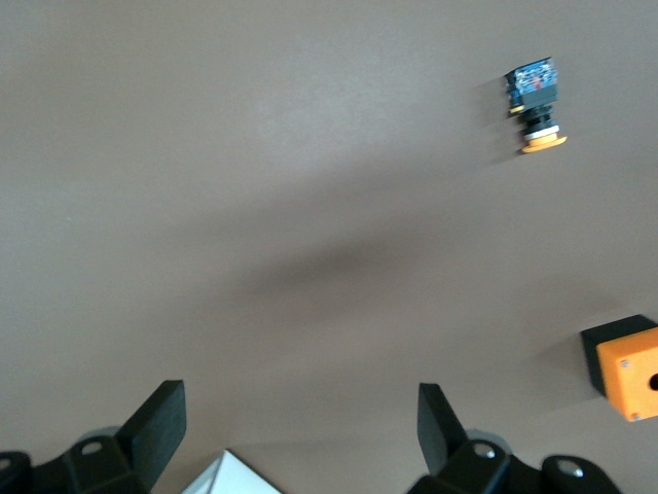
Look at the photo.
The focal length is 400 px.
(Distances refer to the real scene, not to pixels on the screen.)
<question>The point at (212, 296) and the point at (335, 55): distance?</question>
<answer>approx. 28.9 cm</answer>
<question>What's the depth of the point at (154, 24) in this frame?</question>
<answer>approx. 38.3 cm</answer>
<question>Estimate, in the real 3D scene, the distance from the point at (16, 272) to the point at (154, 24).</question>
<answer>approx. 31.5 cm</answer>
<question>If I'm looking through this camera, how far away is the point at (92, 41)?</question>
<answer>approx. 38.8 cm</answer>
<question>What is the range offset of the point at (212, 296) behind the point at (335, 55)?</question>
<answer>approx. 6.5 cm</answer>
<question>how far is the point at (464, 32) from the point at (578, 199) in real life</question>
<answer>approx. 20.9 cm</answer>
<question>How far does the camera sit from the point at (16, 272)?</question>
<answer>approx. 44.9 cm</answer>
